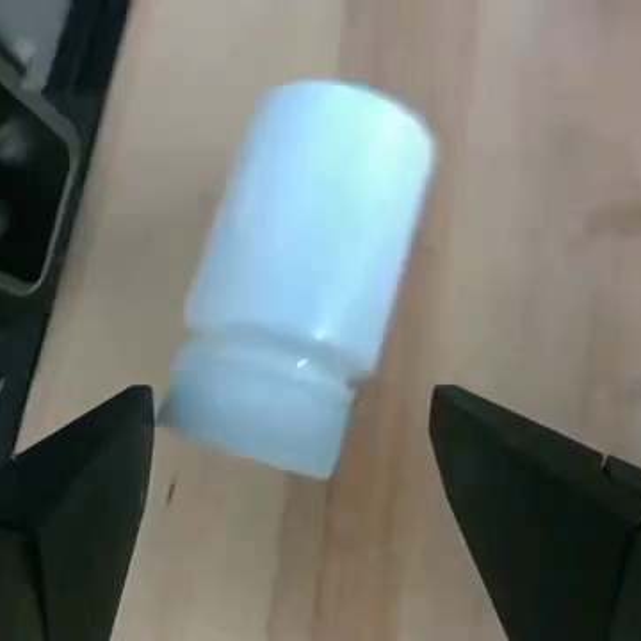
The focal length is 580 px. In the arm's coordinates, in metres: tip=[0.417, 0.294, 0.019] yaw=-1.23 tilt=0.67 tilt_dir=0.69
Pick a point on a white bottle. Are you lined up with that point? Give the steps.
White bottle: pixel (292, 294)
Where the gripper would land if it went straight down: (307, 416)
Gap right in the picture ≈ 0.002 m
Gap up in the picture ≈ 0.017 m
Picture right, in the arm's axes = (cos(yaw), sin(yaw)) = (cos(-1.23), sin(-1.23)) = (0.334, -0.942)
Picture up, in the arm's axes = (-sin(yaw), cos(yaw)) = (0.942, 0.334)
Move = gap right × picture right + gap up × picture up = 0.002 × (0.334, -0.942) + 0.017 × (0.942, 0.334) = (0.017, 0.004) m
Goal = tip + move = (0.417, 0.294) + (0.017, 0.004) = (0.434, 0.298) m
Distance to move = √(0.017² + 0.004²) = 0.017 m
Lined up (within 0.02 m)? 0.017 < 0.02, so yes
